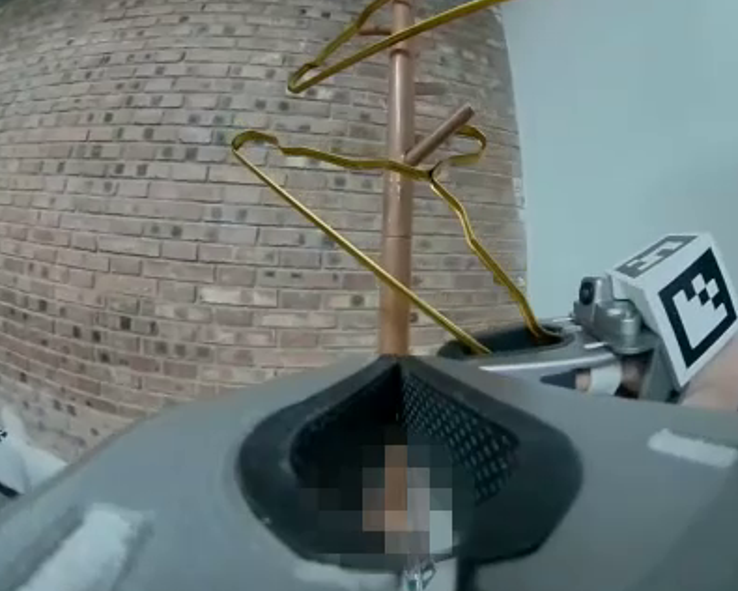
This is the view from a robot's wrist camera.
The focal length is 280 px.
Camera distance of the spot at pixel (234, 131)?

Approx. 67.8cm.

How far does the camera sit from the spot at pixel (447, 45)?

Approx. 73.3cm.

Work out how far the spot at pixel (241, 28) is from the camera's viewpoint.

Approx. 61.7cm.

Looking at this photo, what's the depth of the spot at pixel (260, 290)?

Approx. 75.7cm.

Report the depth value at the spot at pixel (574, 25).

Approx. 45.8cm.

